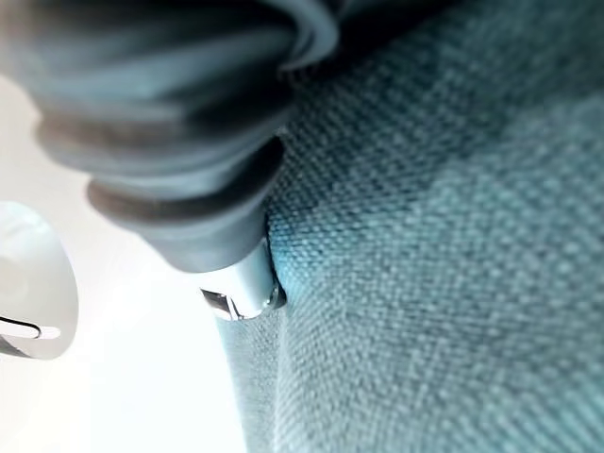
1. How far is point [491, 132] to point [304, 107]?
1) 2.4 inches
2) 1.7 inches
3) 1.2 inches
2
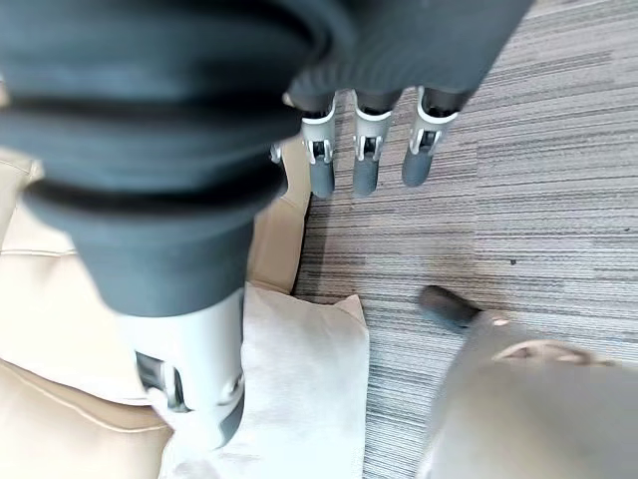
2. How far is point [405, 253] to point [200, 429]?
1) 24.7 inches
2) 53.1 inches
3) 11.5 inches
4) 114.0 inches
1
